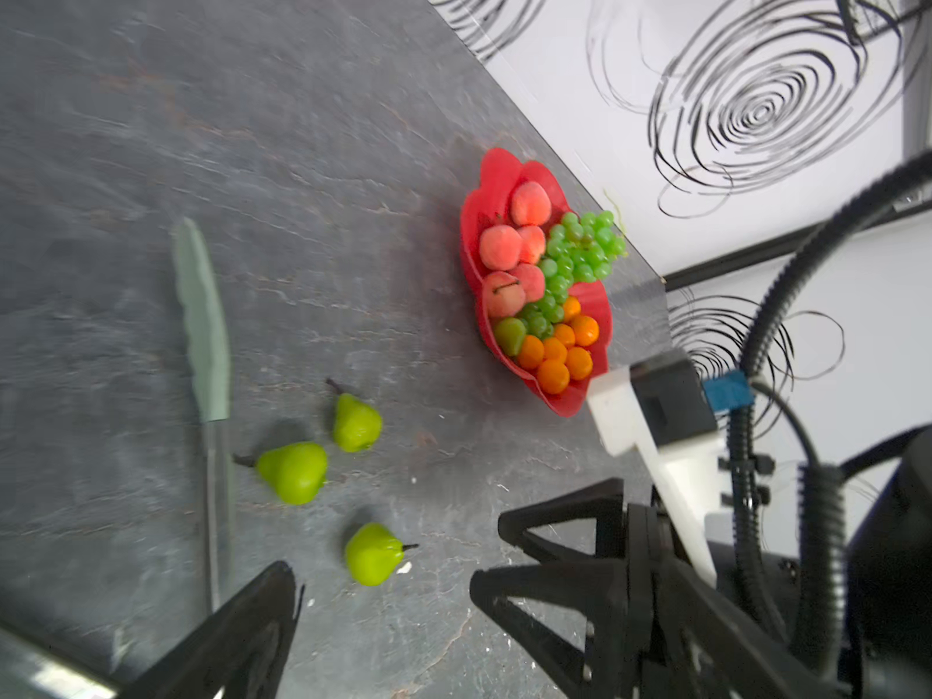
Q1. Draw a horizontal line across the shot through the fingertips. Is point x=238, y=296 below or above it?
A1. above

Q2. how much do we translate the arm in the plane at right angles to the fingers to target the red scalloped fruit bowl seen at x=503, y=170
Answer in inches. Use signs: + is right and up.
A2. (1.0, 2.5)

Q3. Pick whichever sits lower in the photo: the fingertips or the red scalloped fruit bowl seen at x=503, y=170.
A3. the fingertips

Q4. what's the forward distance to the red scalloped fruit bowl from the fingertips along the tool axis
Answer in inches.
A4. 13.9

